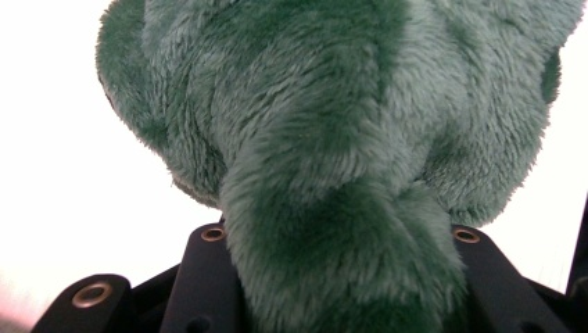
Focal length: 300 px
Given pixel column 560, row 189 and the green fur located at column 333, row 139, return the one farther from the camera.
Pixel column 560, row 189.
